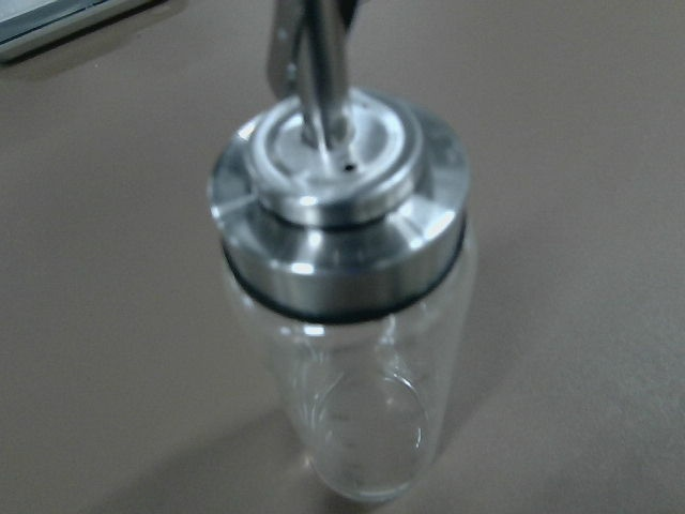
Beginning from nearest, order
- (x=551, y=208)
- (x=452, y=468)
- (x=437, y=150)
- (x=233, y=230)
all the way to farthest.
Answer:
(x=233, y=230) < (x=437, y=150) < (x=452, y=468) < (x=551, y=208)

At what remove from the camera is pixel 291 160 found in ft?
0.354

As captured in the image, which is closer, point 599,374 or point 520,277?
point 599,374

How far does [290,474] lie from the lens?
22.1 centimetres

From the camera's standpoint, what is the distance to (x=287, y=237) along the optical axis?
10.8cm

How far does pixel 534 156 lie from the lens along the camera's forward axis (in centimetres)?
31.1

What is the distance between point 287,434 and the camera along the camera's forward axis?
23.1cm

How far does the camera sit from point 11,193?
1.140 feet

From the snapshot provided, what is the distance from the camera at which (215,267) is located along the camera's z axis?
29.1cm

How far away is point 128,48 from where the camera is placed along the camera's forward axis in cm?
43.8

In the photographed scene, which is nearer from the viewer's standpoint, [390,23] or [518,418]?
[518,418]

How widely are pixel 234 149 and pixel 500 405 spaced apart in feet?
0.573

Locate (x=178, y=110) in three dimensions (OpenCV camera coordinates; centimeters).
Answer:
(-12.7, -11.1, 37.9)

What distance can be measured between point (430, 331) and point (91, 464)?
184 millimetres

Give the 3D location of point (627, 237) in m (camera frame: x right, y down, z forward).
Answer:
(0.155, -0.010, 0.270)

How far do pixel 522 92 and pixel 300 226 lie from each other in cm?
29.5

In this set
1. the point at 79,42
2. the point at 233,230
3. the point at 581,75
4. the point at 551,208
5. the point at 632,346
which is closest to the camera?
the point at 233,230

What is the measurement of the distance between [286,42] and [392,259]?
0.162 feet

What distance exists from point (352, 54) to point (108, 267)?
0.800ft

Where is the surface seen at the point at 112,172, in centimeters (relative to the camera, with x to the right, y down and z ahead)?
(-16.2, -5.8, 34.8)

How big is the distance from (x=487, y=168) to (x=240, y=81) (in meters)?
0.208

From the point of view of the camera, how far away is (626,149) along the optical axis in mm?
306

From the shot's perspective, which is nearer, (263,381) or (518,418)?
(518,418)
